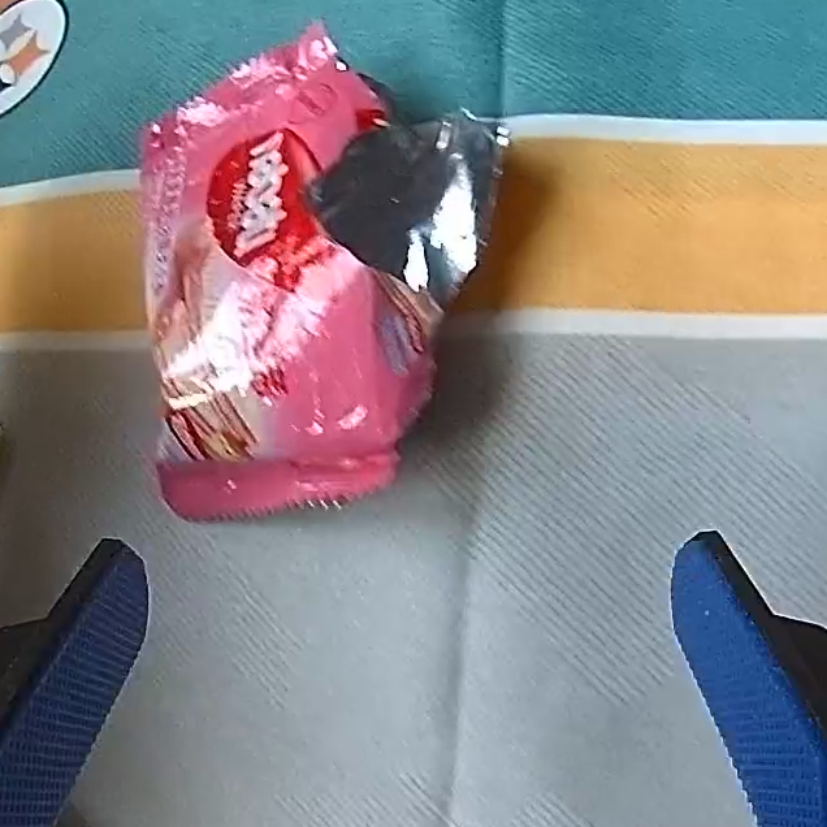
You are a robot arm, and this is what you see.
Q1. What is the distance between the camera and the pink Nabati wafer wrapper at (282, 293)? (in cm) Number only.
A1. 15.6

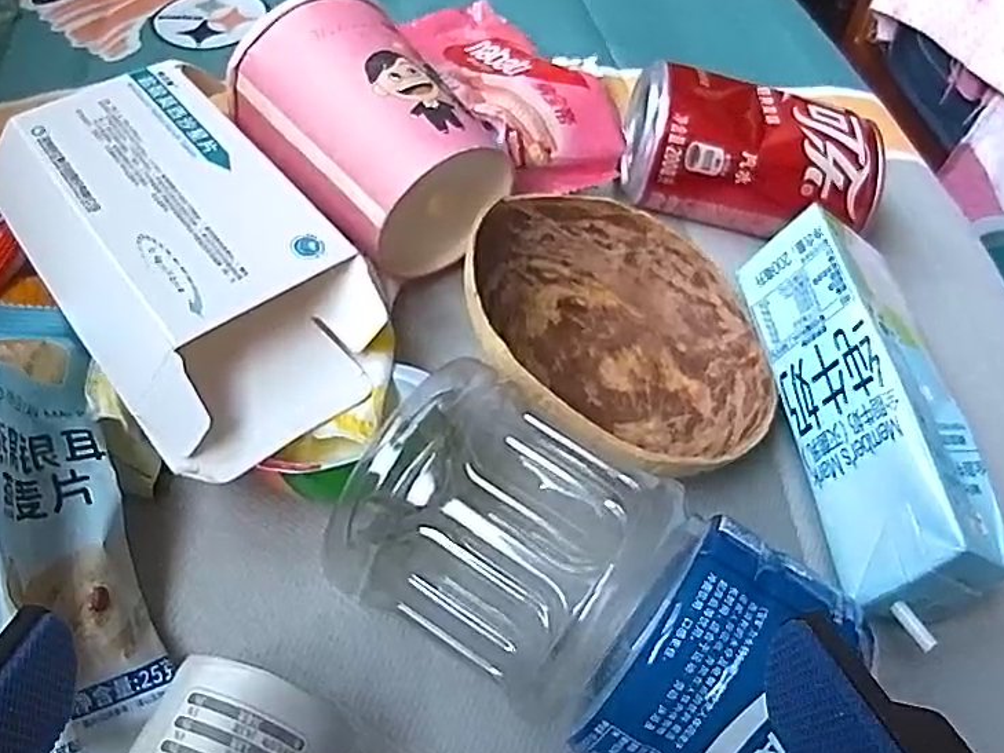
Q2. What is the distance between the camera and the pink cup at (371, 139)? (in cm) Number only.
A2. 24.3

